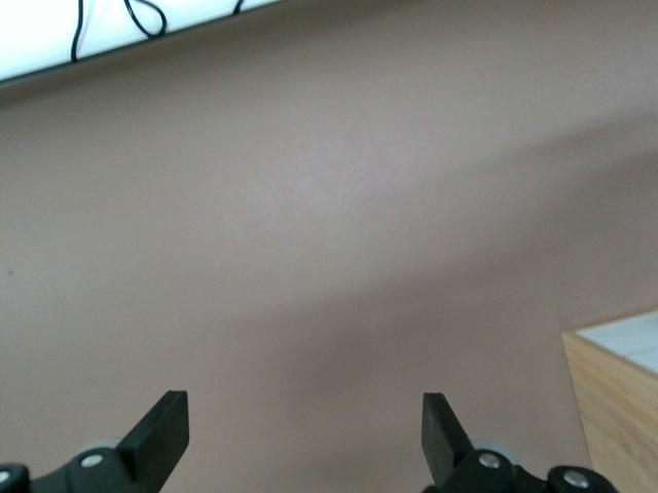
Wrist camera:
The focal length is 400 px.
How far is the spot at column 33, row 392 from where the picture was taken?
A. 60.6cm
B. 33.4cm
A
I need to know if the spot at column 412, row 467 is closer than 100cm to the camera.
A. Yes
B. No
A
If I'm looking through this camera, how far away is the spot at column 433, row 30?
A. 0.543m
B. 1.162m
A
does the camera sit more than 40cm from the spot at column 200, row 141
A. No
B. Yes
B
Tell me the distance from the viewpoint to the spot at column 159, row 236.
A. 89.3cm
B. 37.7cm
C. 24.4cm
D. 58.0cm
D
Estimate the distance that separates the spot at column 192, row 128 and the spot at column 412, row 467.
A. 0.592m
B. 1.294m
A
